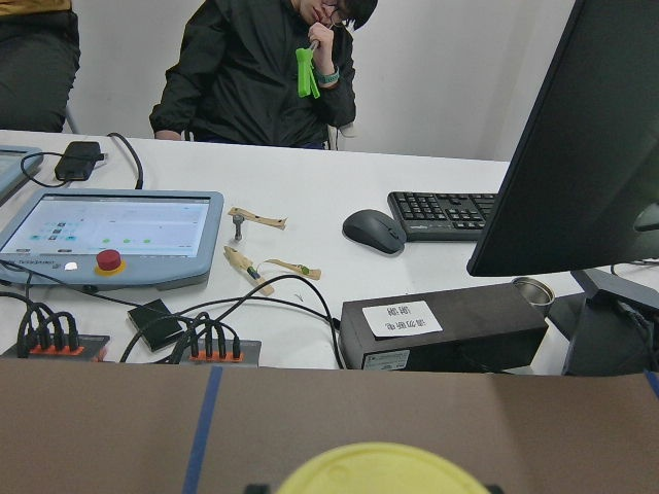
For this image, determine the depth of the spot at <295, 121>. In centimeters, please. 146
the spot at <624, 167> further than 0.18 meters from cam Yes.
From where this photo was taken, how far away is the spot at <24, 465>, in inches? 13
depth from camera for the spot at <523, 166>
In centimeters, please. 41
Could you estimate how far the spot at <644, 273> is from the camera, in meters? 0.77
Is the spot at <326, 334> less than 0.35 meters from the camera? No.
